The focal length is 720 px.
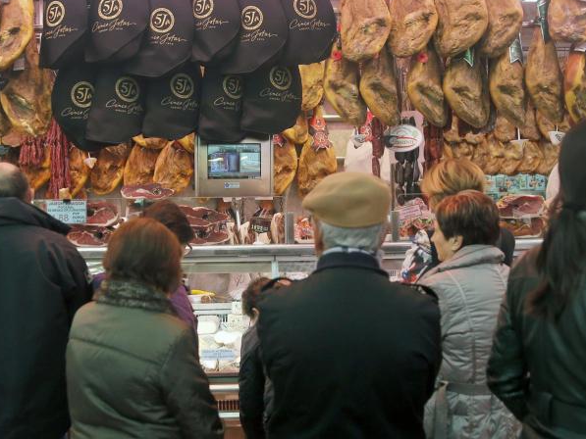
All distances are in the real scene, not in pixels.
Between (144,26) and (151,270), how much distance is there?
1766 millimetres

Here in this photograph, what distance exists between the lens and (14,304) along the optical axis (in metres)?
2.90

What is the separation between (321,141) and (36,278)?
3590 mm

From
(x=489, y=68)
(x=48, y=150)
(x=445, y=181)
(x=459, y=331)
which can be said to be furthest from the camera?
(x=48, y=150)

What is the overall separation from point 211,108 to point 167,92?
0.86ft

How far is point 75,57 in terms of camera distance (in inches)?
149

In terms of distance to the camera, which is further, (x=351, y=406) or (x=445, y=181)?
(x=445, y=181)

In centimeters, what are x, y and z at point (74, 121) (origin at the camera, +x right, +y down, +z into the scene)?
(-121, -55, 393)

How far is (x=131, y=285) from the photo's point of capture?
94.7 inches

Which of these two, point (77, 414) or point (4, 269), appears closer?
point (77, 414)

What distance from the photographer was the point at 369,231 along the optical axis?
2269mm

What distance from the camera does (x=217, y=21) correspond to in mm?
3756

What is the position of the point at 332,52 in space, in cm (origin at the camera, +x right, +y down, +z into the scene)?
(23, -100, 431)

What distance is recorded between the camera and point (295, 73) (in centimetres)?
411

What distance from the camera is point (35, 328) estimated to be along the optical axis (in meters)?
2.91

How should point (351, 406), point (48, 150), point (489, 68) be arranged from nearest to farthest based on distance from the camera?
point (351, 406), point (489, 68), point (48, 150)

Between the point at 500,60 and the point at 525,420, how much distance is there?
2.79 meters

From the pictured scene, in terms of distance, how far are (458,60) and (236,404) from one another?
238cm

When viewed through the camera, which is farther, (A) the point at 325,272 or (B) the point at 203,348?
(B) the point at 203,348

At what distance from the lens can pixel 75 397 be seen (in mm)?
2416

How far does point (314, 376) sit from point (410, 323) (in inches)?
12.9

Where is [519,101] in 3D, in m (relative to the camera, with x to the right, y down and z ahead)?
(1.38, -0.72, 4.48)

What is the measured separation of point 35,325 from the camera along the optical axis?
2.91 m
